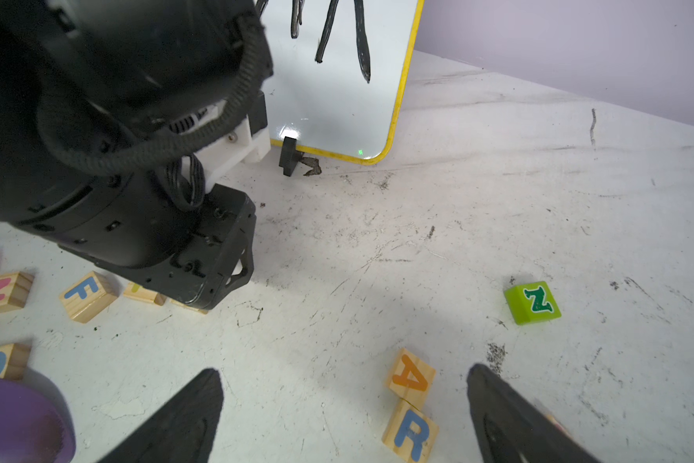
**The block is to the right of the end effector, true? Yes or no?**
yes

